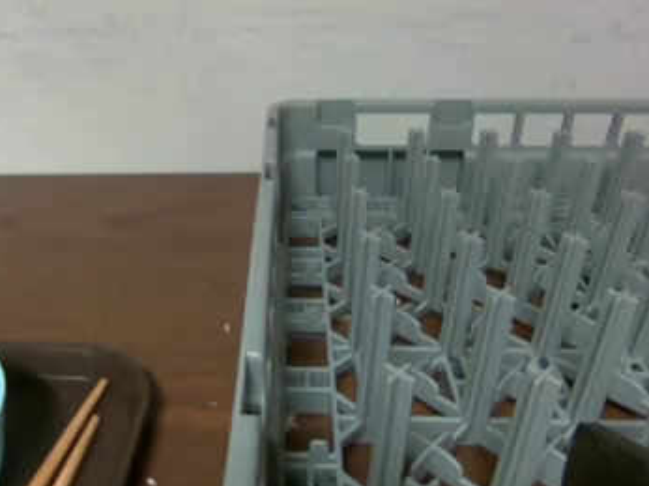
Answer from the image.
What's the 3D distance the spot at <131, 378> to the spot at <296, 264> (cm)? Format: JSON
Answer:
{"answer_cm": 14.9}
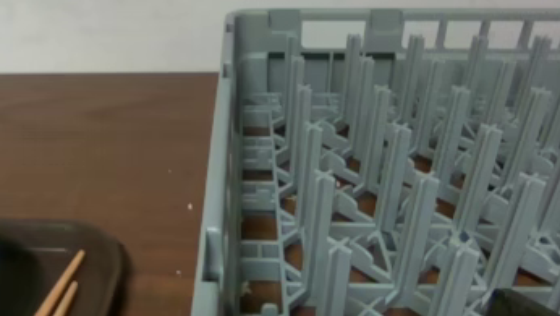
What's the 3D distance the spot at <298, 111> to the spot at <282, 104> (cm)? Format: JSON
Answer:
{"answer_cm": 10.9}
